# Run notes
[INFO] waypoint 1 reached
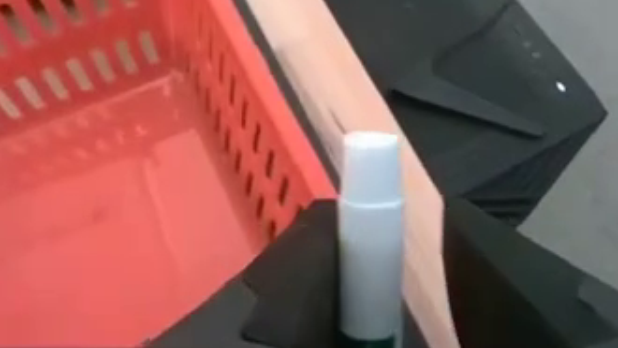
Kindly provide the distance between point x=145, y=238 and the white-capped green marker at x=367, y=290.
9.4 centimetres
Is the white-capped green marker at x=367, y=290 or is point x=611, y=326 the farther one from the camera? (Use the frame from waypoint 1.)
the white-capped green marker at x=367, y=290
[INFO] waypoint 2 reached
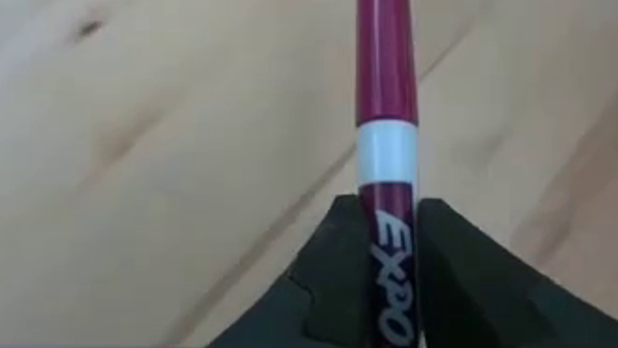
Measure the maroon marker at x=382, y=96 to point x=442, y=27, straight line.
8.1 centimetres
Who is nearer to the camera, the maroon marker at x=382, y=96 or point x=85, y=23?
the maroon marker at x=382, y=96
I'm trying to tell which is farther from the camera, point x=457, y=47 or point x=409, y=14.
point x=457, y=47
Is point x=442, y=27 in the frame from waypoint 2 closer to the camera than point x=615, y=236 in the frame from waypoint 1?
yes
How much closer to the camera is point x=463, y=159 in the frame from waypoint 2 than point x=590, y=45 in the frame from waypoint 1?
101.0 centimetres
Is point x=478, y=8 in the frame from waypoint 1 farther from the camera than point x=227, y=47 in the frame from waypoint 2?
yes
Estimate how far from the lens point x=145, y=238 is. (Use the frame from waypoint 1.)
16.8 centimetres
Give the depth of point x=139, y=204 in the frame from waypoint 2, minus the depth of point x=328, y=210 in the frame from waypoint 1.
5.1 centimetres
